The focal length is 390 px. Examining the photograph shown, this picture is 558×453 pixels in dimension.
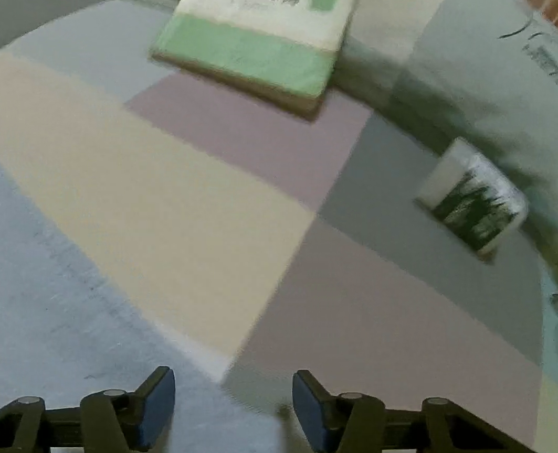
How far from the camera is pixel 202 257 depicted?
0.698ft

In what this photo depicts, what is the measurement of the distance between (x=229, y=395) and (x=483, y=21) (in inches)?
16.27

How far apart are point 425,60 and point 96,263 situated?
0.336 metres

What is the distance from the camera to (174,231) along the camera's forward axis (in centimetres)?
21.7

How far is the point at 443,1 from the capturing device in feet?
1.081

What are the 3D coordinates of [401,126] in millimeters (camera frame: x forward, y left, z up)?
(383, -127, 106)

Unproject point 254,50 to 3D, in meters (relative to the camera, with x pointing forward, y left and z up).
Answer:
(0.321, 0.018, 0.157)

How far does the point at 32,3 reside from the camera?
0.347m

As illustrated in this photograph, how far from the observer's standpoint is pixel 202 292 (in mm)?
199

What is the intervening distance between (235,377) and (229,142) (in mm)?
171

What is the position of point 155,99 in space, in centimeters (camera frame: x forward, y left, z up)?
(28.5, 9.4, 10.2)

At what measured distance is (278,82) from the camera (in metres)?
0.318

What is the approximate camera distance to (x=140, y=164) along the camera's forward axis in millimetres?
240

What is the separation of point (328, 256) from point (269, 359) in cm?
8.2

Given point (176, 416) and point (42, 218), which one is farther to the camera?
point (42, 218)

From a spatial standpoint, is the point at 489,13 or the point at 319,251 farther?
the point at 489,13

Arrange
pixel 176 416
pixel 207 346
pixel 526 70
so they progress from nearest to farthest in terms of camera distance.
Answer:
pixel 176 416
pixel 207 346
pixel 526 70

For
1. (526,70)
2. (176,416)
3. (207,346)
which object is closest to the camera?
(176,416)

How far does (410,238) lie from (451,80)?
0.576 ft

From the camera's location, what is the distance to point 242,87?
0.325m

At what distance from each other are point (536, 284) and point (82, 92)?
1.423 ft

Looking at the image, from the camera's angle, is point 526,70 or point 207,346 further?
point 526,70

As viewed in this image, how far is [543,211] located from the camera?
1.085ft
